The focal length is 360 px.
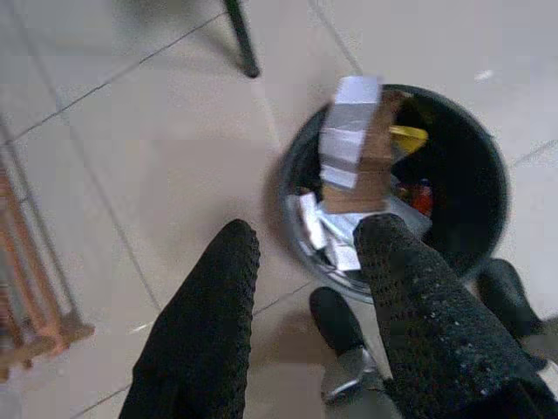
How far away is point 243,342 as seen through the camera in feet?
0.227

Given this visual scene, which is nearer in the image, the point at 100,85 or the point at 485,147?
the point at 485,147

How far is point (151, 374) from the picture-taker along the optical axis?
61 mm

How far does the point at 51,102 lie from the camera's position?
0.683 meters

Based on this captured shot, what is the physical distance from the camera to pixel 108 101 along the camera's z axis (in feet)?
2.209

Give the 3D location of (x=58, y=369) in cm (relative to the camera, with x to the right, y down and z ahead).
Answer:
(-39.5, 28.7, 62.0)

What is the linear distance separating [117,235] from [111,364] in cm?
22.7

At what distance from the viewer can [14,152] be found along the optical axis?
672 millimetres

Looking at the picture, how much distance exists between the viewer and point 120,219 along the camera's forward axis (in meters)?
0.646

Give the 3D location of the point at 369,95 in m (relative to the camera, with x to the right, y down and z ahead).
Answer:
(0.087, -0.111, 0.349)

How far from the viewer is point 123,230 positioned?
0.644 metres

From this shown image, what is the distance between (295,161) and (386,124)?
0.366 ft

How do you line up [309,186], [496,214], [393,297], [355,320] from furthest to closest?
[355,320], [309,186], [496,214], [393,297]

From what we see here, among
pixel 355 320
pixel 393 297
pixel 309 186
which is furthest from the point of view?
pixel 355 320

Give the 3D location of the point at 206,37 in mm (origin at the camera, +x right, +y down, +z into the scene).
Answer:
(-142, -321, 661)

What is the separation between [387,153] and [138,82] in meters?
0.501

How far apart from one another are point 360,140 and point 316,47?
0.326m

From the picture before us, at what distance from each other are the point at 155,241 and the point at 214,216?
11.7cm

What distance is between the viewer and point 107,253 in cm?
64.0

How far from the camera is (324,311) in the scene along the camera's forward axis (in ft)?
1.901

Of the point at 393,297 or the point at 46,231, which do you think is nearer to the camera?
the point at 393,297

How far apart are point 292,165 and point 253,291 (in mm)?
333

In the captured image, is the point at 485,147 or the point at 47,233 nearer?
the point at 485,147
